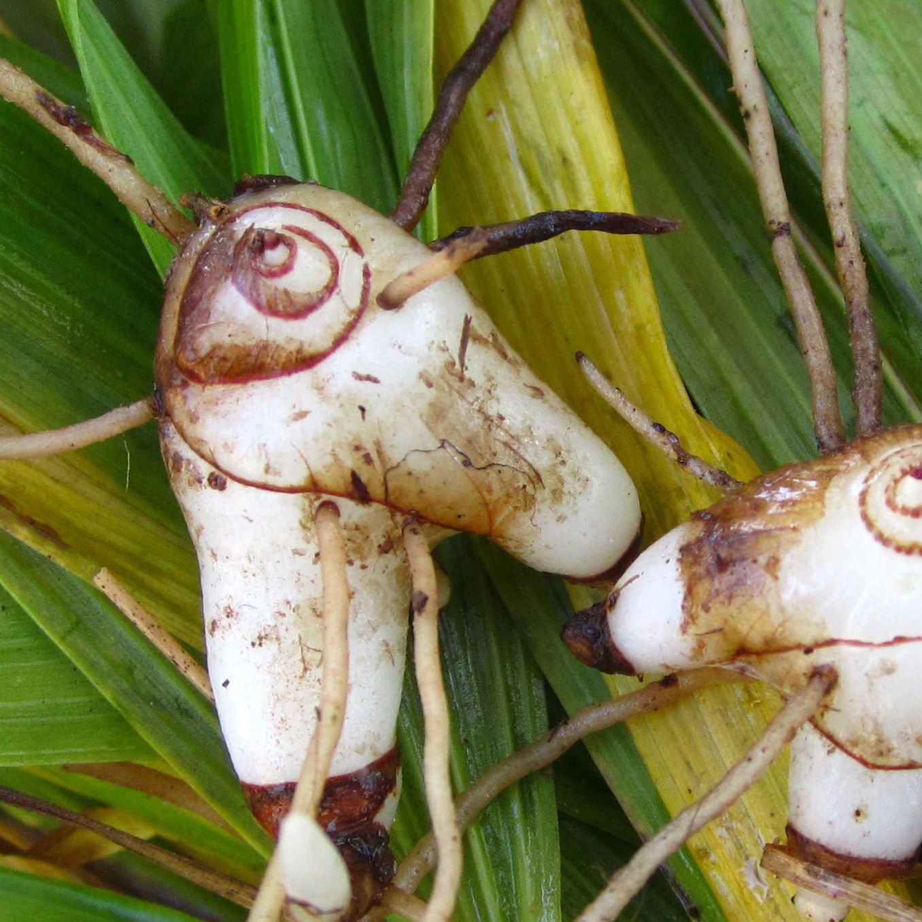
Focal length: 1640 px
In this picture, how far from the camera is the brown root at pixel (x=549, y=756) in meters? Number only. 0.147
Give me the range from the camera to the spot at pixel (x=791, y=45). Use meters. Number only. 0.158
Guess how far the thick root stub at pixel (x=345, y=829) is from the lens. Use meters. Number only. 0.131
